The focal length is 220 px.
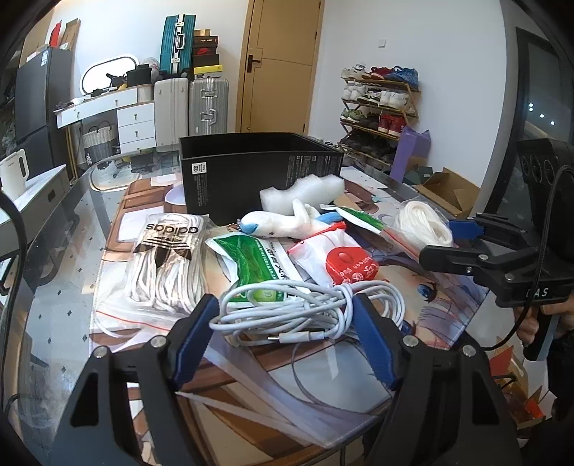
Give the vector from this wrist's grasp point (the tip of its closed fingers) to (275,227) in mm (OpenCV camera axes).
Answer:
(-9, -44, 59)

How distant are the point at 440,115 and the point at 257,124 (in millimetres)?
1928

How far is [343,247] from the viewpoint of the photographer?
170 mm

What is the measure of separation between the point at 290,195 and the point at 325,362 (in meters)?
0.154

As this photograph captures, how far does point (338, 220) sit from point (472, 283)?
18.0 cm

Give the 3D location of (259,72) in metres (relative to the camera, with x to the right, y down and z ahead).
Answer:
(-0.296, -1.832, 1.913)

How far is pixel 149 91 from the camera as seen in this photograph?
49.95 inches

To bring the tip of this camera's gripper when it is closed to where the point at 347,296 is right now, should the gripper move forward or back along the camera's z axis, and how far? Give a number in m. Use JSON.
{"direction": "back", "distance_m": 0.019}

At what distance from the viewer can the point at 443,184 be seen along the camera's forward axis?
1191 mm

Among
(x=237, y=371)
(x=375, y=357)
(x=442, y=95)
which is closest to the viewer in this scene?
(x=375, y=357)

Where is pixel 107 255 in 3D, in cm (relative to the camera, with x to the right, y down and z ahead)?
(-17.0, 1.7, 16.0)

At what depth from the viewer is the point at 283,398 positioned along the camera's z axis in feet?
0.313

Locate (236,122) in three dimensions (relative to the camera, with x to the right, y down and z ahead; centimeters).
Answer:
(-55.9, -130.4, 218.5)

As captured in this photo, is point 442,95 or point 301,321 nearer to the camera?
point 301,321

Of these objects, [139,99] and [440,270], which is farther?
[139,99]

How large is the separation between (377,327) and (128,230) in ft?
0.792

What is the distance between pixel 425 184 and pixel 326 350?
55.53 inches

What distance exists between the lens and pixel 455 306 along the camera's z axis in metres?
0.155

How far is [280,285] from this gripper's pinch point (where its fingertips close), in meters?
0.022

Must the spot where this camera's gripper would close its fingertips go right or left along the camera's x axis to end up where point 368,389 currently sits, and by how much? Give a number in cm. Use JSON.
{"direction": "right", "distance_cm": 4.9}

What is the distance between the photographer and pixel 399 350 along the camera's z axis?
0.224ft

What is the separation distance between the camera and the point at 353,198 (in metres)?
0.315

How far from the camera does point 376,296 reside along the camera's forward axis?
0.131m

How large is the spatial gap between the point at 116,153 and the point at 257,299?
2.144m

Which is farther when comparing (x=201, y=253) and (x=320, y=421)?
(x=201, y=253)

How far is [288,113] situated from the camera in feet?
7.815

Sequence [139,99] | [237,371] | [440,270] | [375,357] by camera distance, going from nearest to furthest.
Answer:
[375,357] < [237,371] < [440,270] < [139,99]
